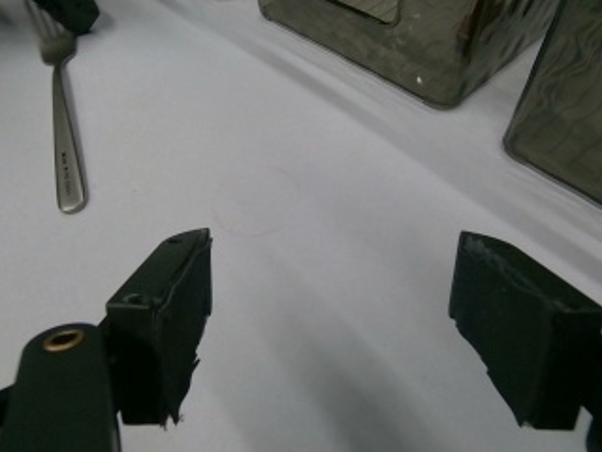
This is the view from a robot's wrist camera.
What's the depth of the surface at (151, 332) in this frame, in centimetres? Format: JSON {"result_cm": 6.5}
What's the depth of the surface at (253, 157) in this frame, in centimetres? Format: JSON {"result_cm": 19.7}
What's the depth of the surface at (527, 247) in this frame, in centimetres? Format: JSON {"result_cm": 15.6}
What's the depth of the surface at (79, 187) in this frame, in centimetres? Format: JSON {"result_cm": 19.8}
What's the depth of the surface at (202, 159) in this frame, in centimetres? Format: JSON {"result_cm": 20.1}
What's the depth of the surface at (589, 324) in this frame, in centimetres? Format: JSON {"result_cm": 6.5}
